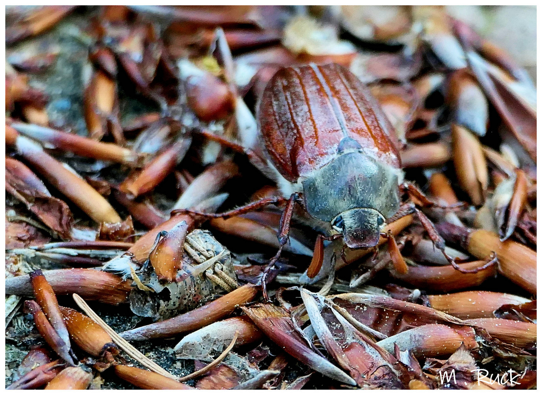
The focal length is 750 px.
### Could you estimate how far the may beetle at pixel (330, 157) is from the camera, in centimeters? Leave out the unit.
6.7

